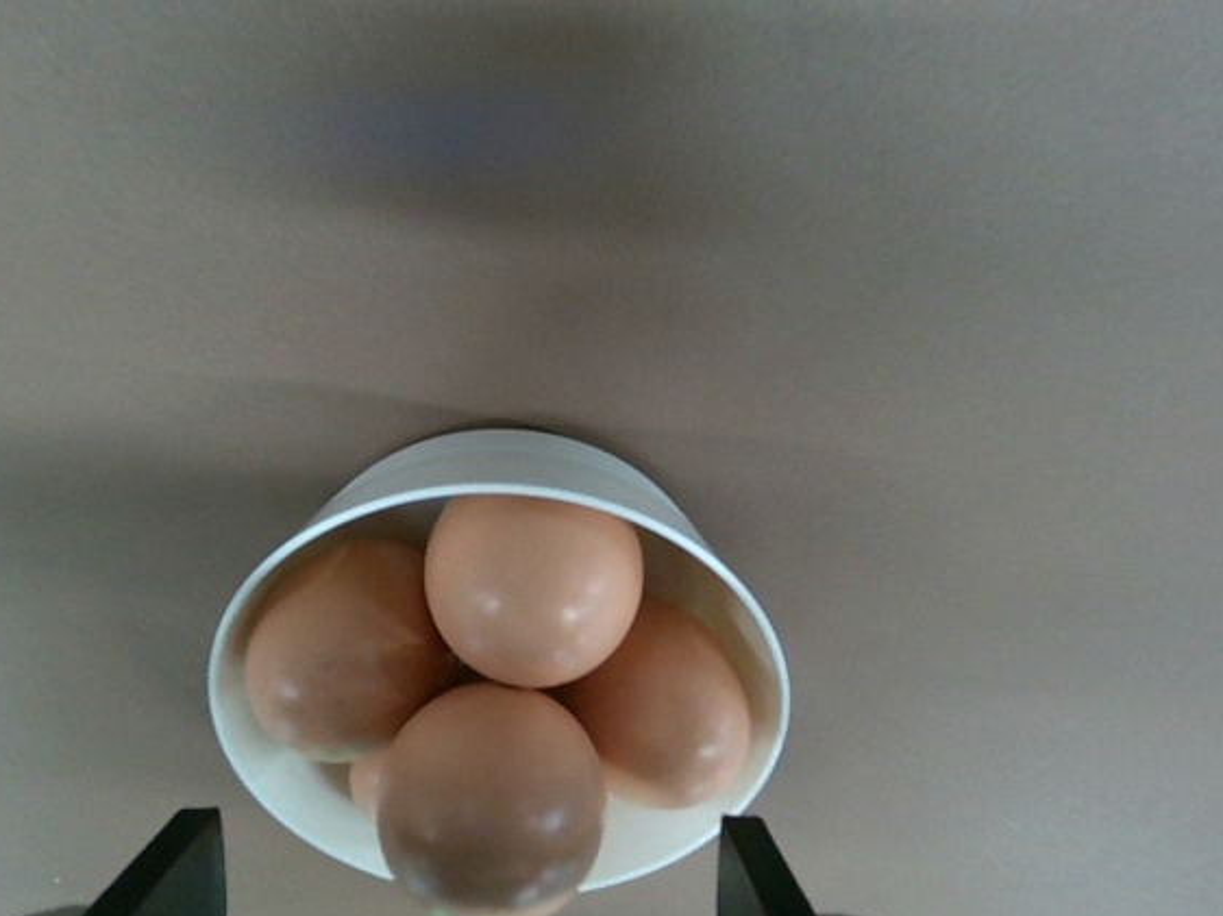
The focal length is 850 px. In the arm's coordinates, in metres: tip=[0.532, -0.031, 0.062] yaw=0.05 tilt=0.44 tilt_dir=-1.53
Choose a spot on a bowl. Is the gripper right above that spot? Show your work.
Bowl: at (394, 499)
Where the gripper would land: (478, 832)
Error right in the picture ≈ -0.012 m
Error up in the picture ≈ 0.064 m
Picture right, in the arm's axes = (cos(yaw), sin(yaw)) = (cos(0.05), sin(0.05)) = (0.999, 0.050)
Picture up, in the arm's axes = (-sin(yaw), cos(yaw)) = (-0.050, 0.999)
Move = error right · picture right + error up · picture up = -0.012 · (0.999, 0.050) + 0.064 · (-0.050, 0.999) = (-0.015, 0.063) m
Goal = tip + move = (0.532, -0.031) + (-0.015, 0.063) = (0.517, 0.032) m
Length of the move = √((-0.015)² + 0.063²) = 0.065 m
Lined up (within 0.02 m)? 0.065 ≥ 0.02, so no
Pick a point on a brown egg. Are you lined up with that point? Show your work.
Brown egg: at (536, 582)
Where the gripper would land: (478, 832)
Error right in the picture ≈ 0.012 m
Error up in the picture ≈ 0.047 m
Picture right, in the arm's axes = (cos(yaw), sin(yaw)) = (cos(0.05), sin(0.05)) = (0.999, 0.050)
Picture up, in the arm's axes = (-sin(yaw), cos(yaw)) = (-0.050, 0.999)
Move = error right · picture right + error up · picture up = 0.012 · (0.999, 0.050) + 0.047 · (-0.050, 0.999) = (0.010, 0.048) m
Goal = tip + move = (0.532, -0.031) + (0.010, 0.048) = (0.542, 0.017) m
Length of the move = √(0.010² + 0.048²) = 0.049 m
Lined up (within 0.02 m)? 0.049 ≥ 0.02, so no
